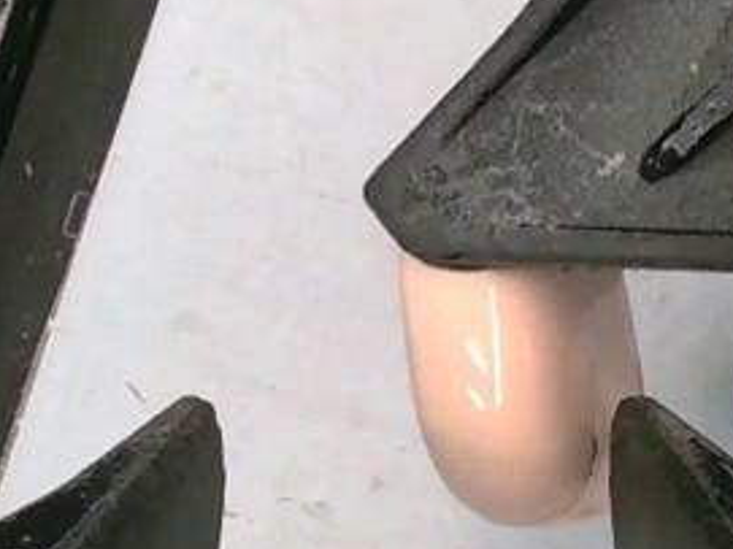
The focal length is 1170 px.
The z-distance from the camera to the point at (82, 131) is 305 millimeters.
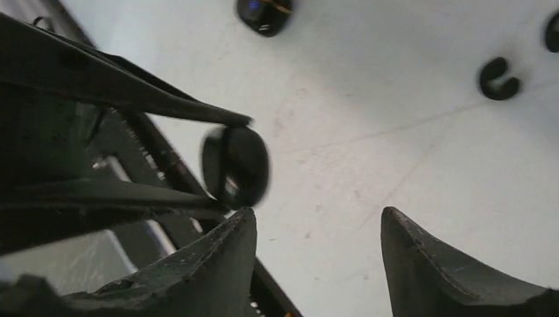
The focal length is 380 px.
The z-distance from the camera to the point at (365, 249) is 282 millimeters.
